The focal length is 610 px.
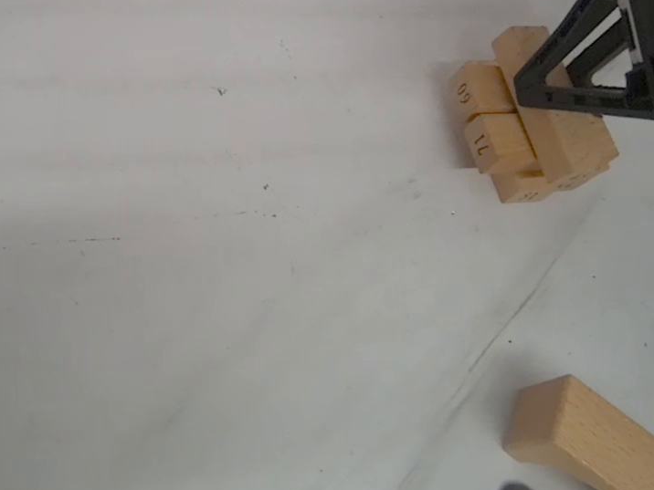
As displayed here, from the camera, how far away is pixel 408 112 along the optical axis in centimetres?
34.4

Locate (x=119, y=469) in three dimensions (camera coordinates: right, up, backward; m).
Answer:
(-0.076, -0.075, -0.221)

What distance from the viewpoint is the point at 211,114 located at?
291mm

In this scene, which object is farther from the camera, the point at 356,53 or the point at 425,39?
the point at 425,39

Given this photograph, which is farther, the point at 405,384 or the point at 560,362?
the point at 560,362

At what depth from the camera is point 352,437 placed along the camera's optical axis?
0.866ft

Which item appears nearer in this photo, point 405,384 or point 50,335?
point 50,335

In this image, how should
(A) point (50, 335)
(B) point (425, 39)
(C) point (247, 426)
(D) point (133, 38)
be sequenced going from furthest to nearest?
1. (B) point (425, 39)
2. (D) point (133, 38)
3. (C) point (247, 426)
4. (A) point (50, 335)

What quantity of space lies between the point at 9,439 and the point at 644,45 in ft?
0.860

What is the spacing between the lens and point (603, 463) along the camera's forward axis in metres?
0.271

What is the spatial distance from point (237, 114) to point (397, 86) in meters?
0.098

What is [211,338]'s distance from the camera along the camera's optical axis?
25.2 cm

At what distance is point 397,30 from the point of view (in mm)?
365

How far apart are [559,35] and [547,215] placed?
0.095m

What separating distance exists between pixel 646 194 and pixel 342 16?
0.193 m

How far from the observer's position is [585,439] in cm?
27.2

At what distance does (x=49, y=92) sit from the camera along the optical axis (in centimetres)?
26.0

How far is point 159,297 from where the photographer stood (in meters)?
0.249

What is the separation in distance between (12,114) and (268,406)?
160 millimetres

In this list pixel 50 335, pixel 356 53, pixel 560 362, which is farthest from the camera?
pixel 356 53

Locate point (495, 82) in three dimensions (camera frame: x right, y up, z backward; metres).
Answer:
(0.082, 0.080, -0.334)

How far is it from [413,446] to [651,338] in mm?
147

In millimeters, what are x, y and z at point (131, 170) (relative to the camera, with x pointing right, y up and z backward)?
(-88, 32, -263)
